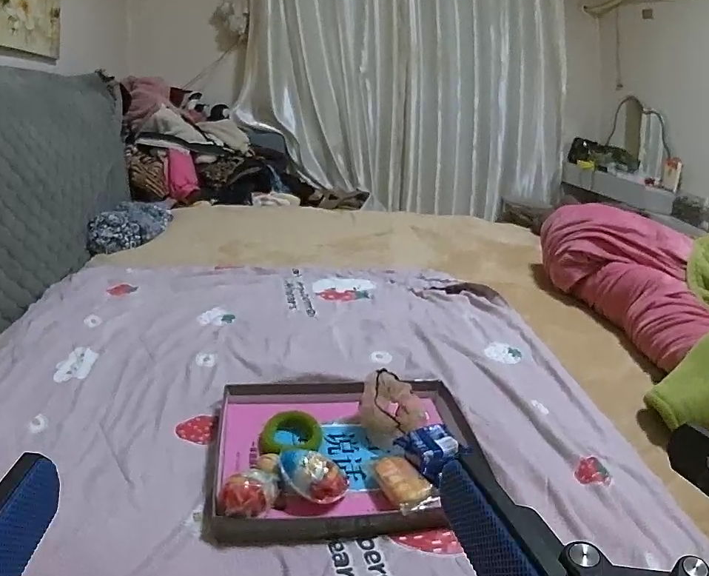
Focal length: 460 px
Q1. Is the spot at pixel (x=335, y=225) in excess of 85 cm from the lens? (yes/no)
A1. yes

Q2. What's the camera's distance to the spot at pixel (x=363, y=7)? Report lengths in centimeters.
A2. 243.0

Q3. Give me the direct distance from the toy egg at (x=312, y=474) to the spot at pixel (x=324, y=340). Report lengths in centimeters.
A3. 33.9

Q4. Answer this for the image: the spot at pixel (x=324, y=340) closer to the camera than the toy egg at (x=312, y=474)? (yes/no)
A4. no

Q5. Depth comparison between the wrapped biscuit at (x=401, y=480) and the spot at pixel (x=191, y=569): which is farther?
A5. wrapped biscuit at (x=401, y=480)

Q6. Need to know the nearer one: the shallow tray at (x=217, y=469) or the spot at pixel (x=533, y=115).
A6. shallow tray at (x=217, y=469)

